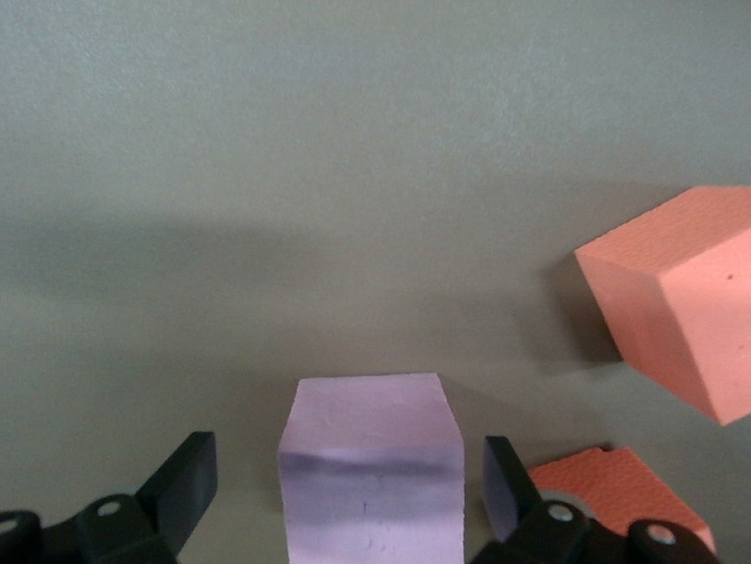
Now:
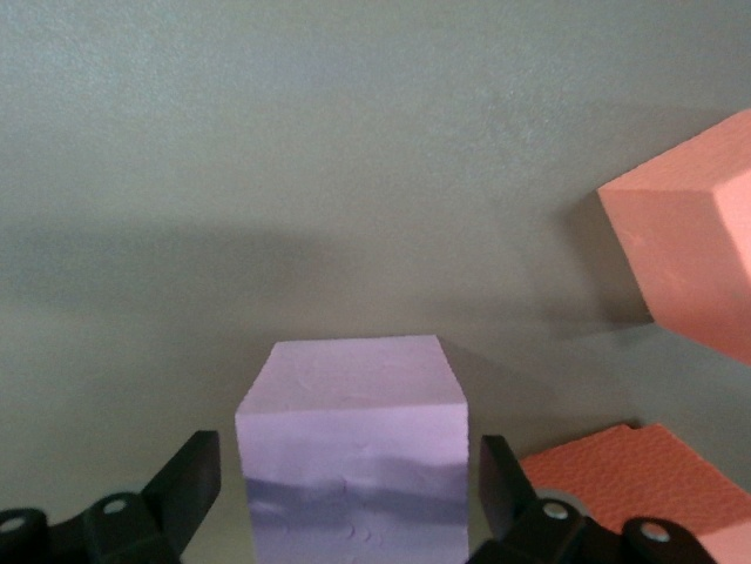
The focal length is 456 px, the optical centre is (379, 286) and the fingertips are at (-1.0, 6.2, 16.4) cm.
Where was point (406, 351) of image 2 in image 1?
[412, 390]
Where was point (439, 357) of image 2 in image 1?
[440, 396]
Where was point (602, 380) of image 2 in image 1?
[579, 409]
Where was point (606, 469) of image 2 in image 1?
[580, 487]
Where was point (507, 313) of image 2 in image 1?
[497, 352]
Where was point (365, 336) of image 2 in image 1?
[375, 372]
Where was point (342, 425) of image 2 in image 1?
[363, 460]
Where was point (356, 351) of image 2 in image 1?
[368, 388]
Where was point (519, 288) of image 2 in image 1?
[507, 332]
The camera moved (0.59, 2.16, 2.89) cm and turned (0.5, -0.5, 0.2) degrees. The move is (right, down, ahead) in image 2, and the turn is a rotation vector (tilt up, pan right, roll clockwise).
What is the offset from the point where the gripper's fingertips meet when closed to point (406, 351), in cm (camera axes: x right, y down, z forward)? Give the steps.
In image 1: (412, 390)
Lens distortion: small
Without the rotation = (412, 390) rotated by (-0.5, 0.5, -0.2) degrees = (416, 394)
Parallax in y = 394 - 351 = 43 px
Pixels from centre = 394 - 286 = 108 px
Depth = (focal length * move down - pixels from centre * move ahead) / parallax = (456 * 2.16 - 108 * 2.89) / 43 = (984.96 - 312.12) / 43 = 672.84 / 43 = 15.6 cm
Right of the camera = (x - centre x) * depth / focal length = (406 - 379) * 15.6 / 456 = 0.9 cm
Down from the camera = (y - centre y) * depth / focal length = (351 - 286) * 15.6 / 456 = 2.2 cm
From the fingertips = (right, down, depth) - fingertips = (0.9, 2.2, 15.6) - (-1.0, 6.2, 16.4) = (1.9, -4.0, -0.8) cm
If I closed now, would that point be between the fingertips? no
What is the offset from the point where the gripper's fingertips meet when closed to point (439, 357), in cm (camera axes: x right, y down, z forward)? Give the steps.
In image 1: (440, 396)
Lens distortion: small
Without the rotation = (440, 396) rotated by (-0.5, 0.5, -0.2) degrees = (445, 400)
Parallax in y = 400 - 357 = 43 px
Pixels from centre = 400 - 286 = 114 px
Depth = (focal length * move down - pixels from centre * move ahead) / parallax = (456 * 2.16 - 114 * 2.89) / 43 = (984.96 - 329.46) / 43 = 655.5 / 43 = 15.2 cm
Right of the camera = (x - centre x) * depth / focal length = (439 - 379) * 15.2 / 456 = 2.0 cm
Down from the camera = (y - centre y) * depth / focal length = (357 - 286) * 15.2 / 456 = 2.4 cm
From the fingertips = (right, down, depth) - fingertips = (2.0, 2.4, 15.2) - (-1.0, 6.2, 16.4) = (3.0, -3.8, -1.2) cm
If I closed now, would that point be between the fingertips? no
